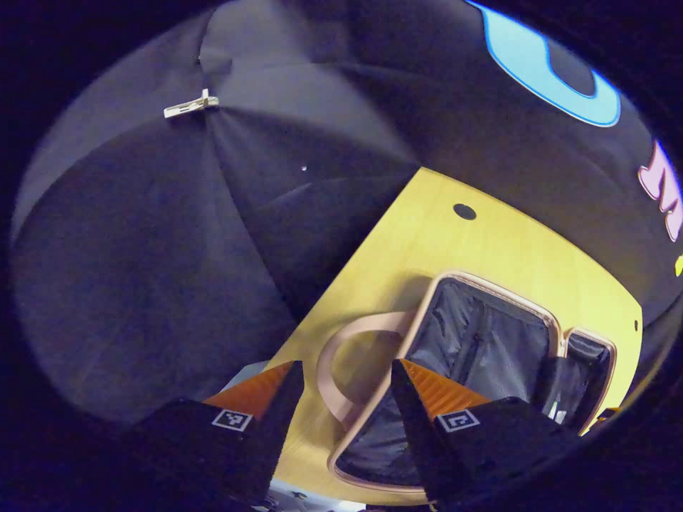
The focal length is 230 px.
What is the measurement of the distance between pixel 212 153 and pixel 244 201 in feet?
0.453

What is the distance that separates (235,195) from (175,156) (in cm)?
16.7

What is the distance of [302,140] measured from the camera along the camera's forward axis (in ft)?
1.376

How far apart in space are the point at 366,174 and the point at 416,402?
55.1 cm

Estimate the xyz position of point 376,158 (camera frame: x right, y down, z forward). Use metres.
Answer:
(0.084, -0.272, 0.506)

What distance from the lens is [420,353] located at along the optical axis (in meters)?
0.217

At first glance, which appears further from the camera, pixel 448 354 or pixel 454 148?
pixel 454 148

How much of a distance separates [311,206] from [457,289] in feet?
1.279

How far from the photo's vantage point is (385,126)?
439 mm

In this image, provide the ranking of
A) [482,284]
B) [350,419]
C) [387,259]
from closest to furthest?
[350,419]
[482,284]
[387,259]

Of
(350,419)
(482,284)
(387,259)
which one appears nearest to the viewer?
(350,419)

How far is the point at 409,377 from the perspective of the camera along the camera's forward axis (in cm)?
10.7

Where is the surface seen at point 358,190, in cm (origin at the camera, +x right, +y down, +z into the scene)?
(4.2, -19.1, 55.7)

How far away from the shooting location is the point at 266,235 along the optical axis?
0.496 m

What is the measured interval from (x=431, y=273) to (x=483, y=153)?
332mm

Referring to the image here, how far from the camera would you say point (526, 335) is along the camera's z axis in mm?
217

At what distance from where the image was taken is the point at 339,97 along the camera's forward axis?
0.365 m

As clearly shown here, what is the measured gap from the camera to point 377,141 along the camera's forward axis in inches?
18.45

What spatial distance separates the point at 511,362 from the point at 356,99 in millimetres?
591

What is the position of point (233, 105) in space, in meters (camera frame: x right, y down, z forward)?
(-0.203, -0.316, 0.296)

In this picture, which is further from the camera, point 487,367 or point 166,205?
point 166,205

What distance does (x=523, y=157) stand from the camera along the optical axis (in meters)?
0.310

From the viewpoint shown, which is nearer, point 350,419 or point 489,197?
point 350,419
